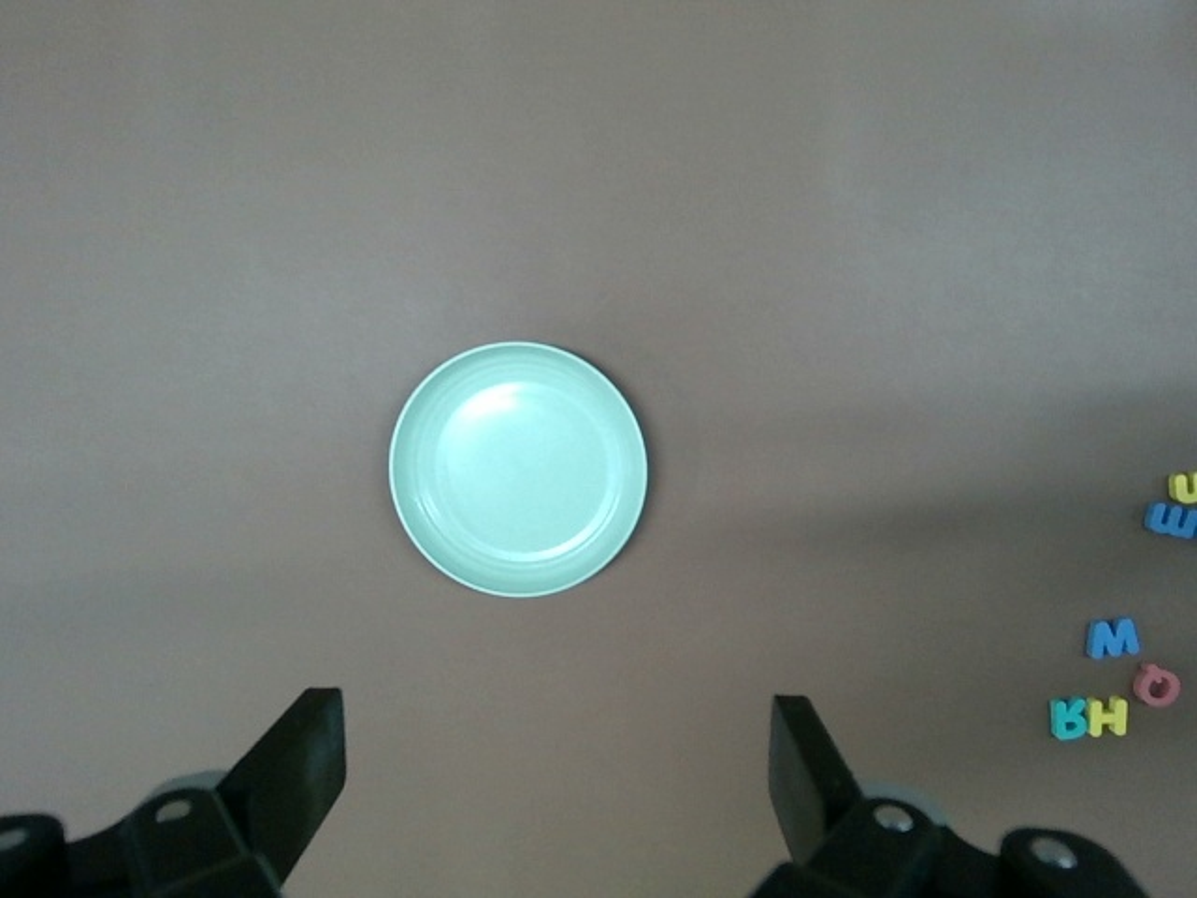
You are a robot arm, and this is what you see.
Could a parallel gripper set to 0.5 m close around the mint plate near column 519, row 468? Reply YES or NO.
YES

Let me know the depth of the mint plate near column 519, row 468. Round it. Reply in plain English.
The camera sees the mint plate near column 519, row 468 at a depth of 58 cm.

